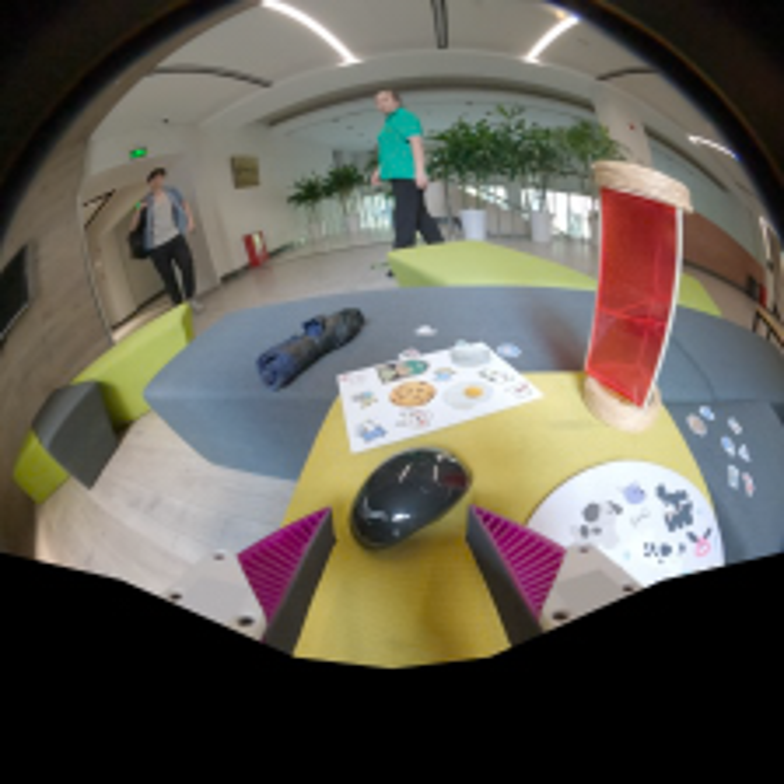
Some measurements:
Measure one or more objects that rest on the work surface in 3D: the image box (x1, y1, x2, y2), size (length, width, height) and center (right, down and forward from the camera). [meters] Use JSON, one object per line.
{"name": "black computer mouse", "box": [350, 448, 469, 550], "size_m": [0.093, 0.053, 0.030], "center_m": [0.011, 0.081, 0.219]}

